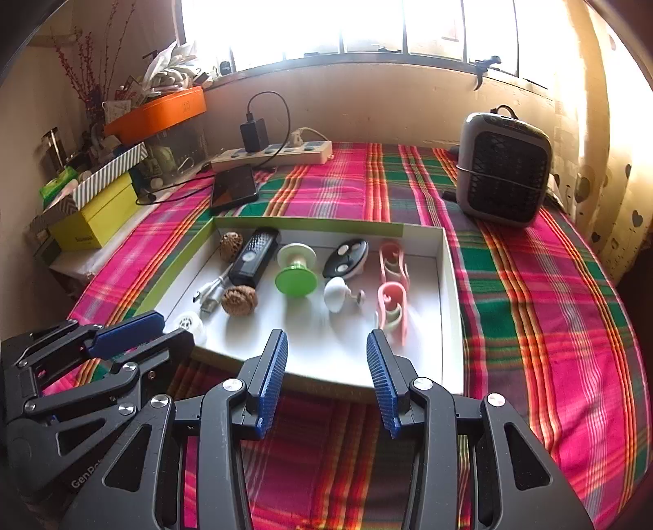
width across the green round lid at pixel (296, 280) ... 3.3 cm
